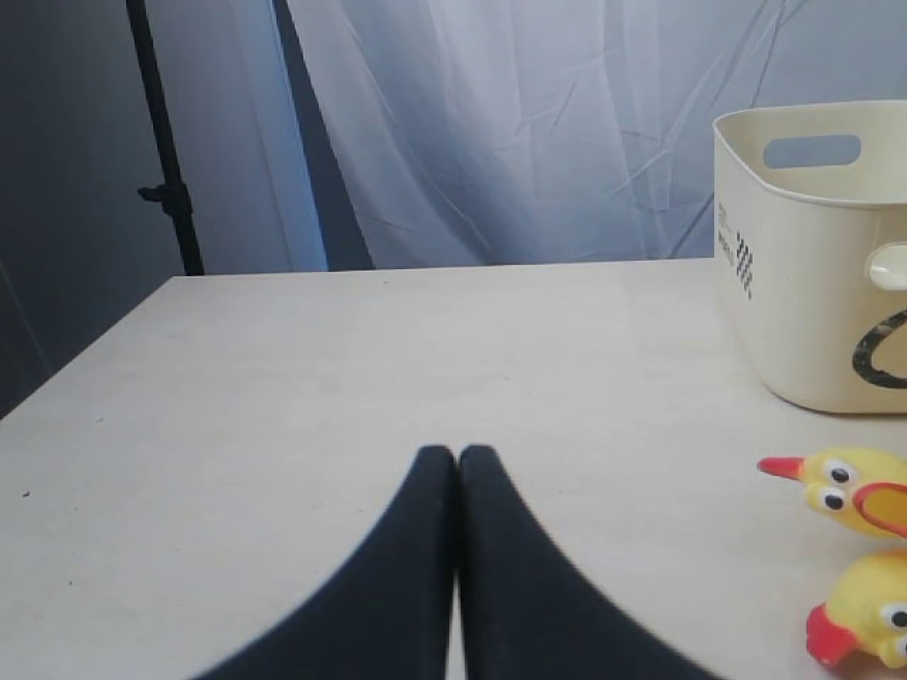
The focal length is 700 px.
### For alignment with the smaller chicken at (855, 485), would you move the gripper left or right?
right

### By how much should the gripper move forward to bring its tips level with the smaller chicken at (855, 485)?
14.1 centimetres

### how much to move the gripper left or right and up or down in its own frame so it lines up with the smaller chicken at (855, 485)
16.2 centimetres to the right, 9.5 centimetres down

